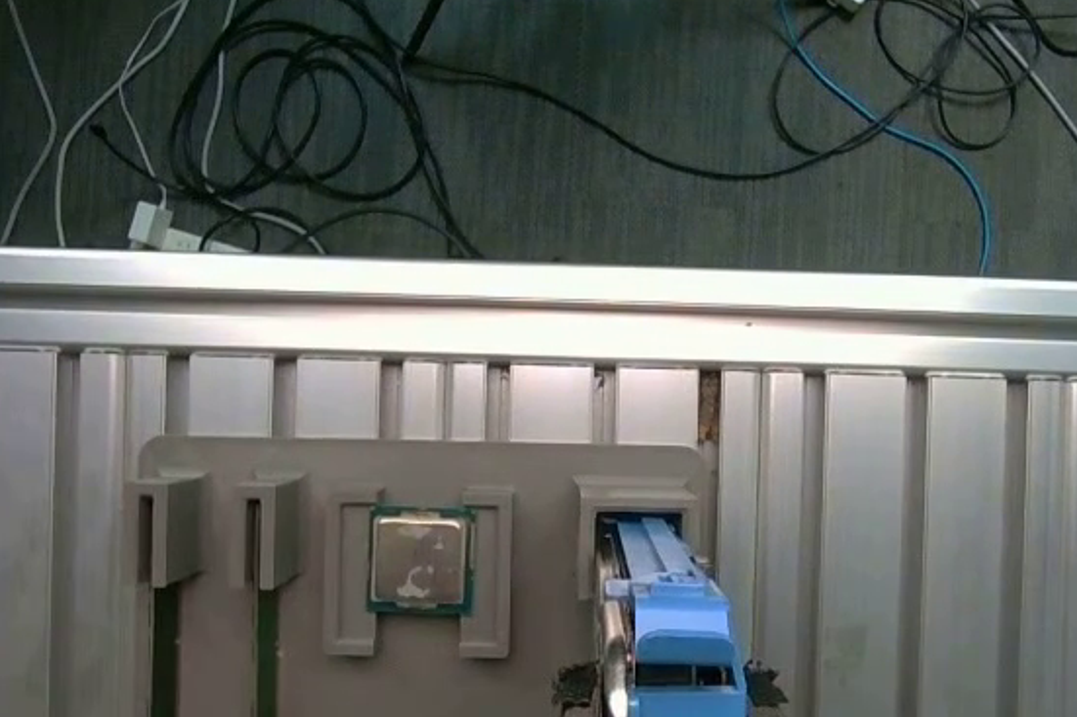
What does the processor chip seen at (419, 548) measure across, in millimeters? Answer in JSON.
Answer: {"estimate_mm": 35}
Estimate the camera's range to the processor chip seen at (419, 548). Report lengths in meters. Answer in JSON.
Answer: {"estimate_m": 0.267}
